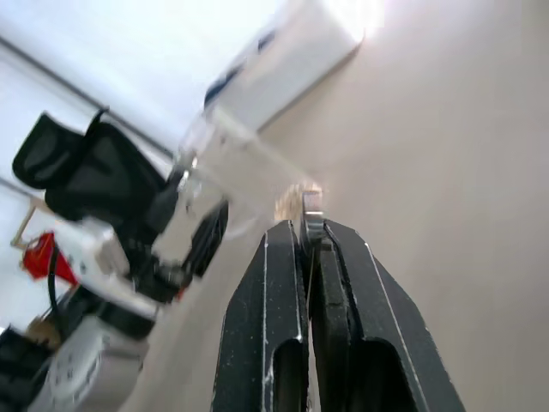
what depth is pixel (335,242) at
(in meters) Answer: 0.078m
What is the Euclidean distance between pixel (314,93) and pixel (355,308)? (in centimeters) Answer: 45.9cm
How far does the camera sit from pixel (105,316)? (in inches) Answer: 10.7in
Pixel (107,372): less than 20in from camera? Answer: yes
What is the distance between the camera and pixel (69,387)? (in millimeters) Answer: 253mm
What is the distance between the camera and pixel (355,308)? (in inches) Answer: 2.4in
